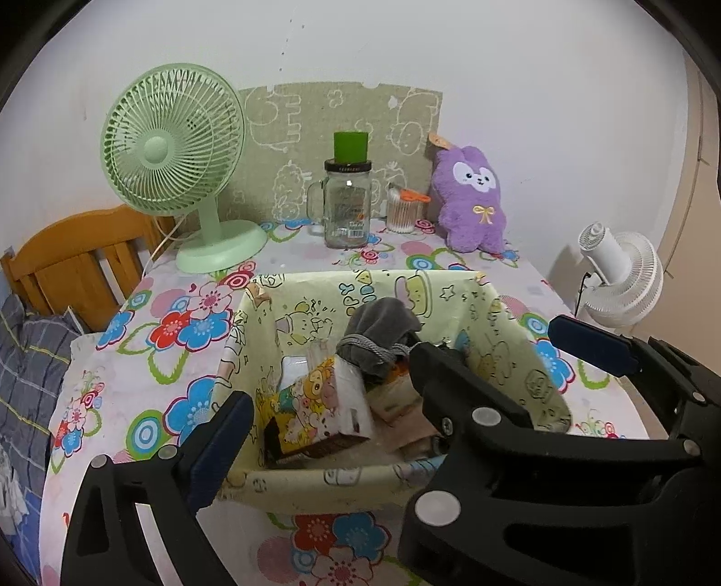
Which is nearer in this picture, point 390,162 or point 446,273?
point 446,273

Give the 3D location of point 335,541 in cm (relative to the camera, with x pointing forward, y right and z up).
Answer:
(13.5, -1.7, -16.9)

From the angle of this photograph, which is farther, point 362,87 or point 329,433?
point 362,87

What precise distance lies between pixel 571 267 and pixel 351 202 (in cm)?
74.9

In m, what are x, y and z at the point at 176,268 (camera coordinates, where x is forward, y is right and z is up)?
(0.405, -0.315, 0.048)

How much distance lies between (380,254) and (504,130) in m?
0.41

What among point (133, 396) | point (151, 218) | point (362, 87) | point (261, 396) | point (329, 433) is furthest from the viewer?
point (151, 218)

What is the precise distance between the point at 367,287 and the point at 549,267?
743 mm

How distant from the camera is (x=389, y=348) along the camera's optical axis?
174 millimetres

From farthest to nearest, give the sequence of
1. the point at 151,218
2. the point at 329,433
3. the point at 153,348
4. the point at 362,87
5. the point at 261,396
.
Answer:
the point at 151,218, the point at 362,87, the point at 153,348, the point at 261,396, the point at 329,433

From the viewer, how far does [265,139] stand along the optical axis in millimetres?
454

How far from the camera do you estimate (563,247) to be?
66.1 cm

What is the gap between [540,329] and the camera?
31.4 cm

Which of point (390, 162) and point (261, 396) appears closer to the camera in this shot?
point (261, 396)

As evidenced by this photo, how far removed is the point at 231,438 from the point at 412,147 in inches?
21.86

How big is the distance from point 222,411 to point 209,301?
29.7 centimetres

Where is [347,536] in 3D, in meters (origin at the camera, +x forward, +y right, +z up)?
(0.138, -0.009, -0.166)

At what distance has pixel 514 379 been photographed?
0.17m

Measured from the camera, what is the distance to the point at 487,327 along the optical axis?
207 mm

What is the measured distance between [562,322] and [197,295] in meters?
0.41

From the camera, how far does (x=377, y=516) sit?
151 mm

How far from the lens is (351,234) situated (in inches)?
17.13

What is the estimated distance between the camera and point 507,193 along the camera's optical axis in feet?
1.84
